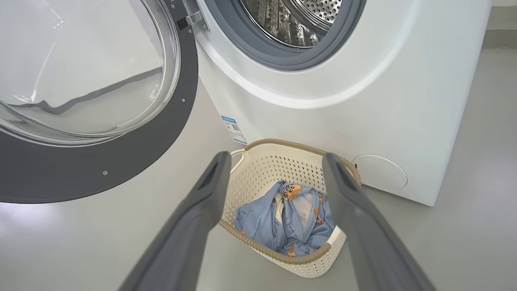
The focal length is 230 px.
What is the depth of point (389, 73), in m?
0.322
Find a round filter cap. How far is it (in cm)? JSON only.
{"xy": [379, 172], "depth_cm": 46.0}
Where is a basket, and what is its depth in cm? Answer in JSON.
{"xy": [298, 260], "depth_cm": 32.9}
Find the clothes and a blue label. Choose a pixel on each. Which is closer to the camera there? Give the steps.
Clothes: pixel (284, 215), depth ~ 45.5 cm
Blue label: pixel (232, 128), depth ~ 73.7 cm
Comparison: 45.5 < 73.7
Closer to the camera: clothes
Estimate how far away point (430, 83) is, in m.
0.296
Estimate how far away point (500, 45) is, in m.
0.771
